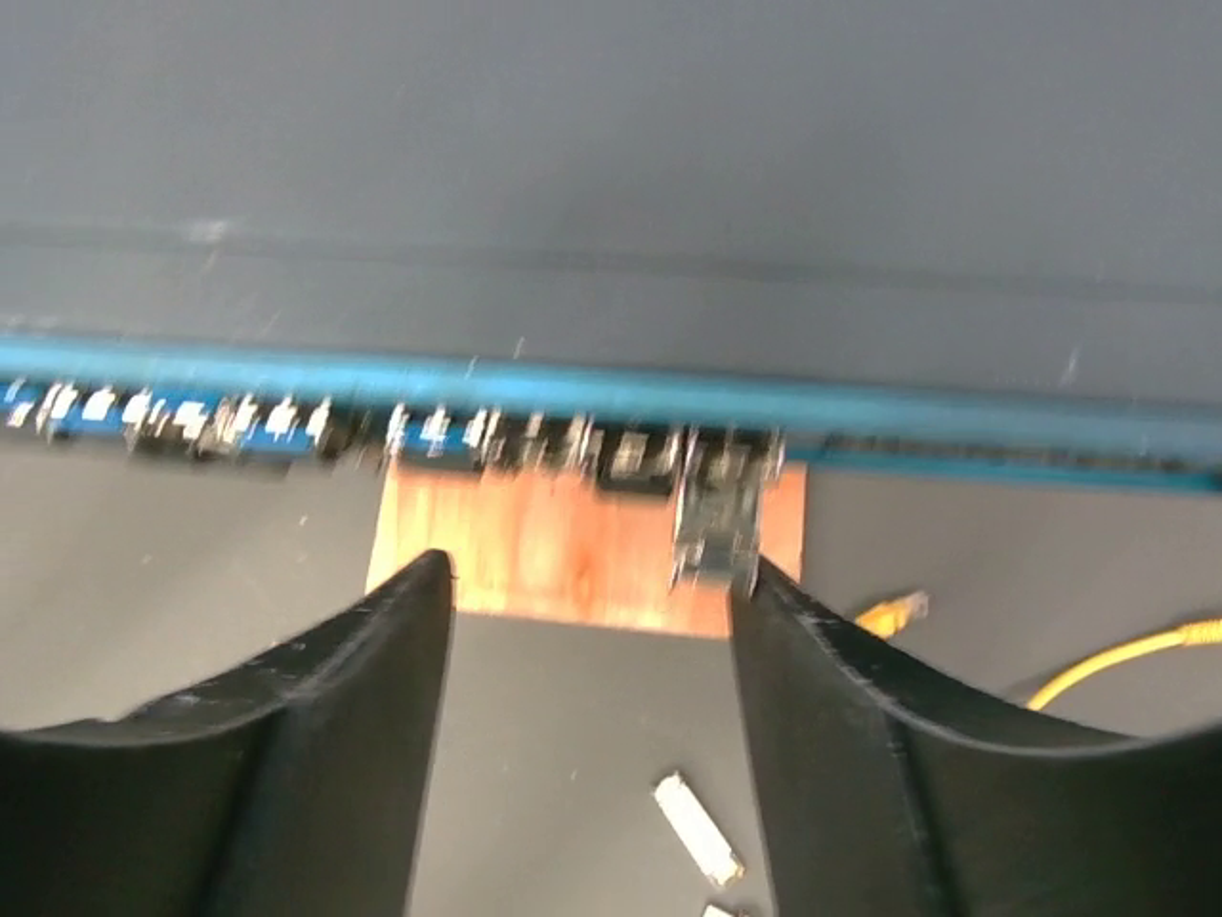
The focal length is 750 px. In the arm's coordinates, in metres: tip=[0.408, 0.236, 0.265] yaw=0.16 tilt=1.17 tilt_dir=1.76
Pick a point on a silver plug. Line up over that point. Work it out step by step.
Silver plug: pixel (713, 518)
Spot straight below the gripper: (626, 641)
Gap right in the image ≈ 0.022 m
Gap up in the image ≈ 0.003 m
Image right, in the arm's axes = (cos(yaw), sin(yaw)) = (cos(0.16), sin(0.16)) = (0.987, 0.159)
Image up, in the arm's axes = (-sin(yaw), cos(yaw)) = (-0.159, 0.987)
Move = gap right × image right + gap up × image up = 0.022 × (0.987, 0.159) + 0.003 × (-0.159, 0.987) = (0.021, 0.006) m
Goal = tip + move = (0.408, 0.236) + (0.021, 0.006) = (0.429, 0.242) m
Length of the move = √(0.021² + 0.006²) = 0.022 m
Lined up to begin with (within 0.02 m)? 0.022 ≥ 0.02, so no
